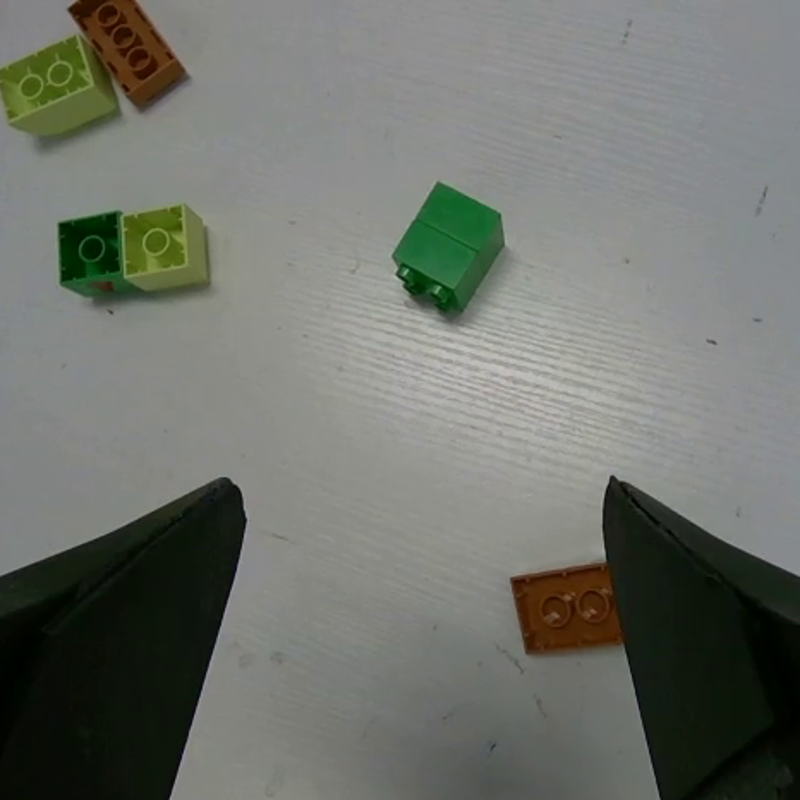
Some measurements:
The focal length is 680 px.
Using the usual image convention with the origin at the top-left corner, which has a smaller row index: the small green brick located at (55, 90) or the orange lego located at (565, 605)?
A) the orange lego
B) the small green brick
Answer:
B
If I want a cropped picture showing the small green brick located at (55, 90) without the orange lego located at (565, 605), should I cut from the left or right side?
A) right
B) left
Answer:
A
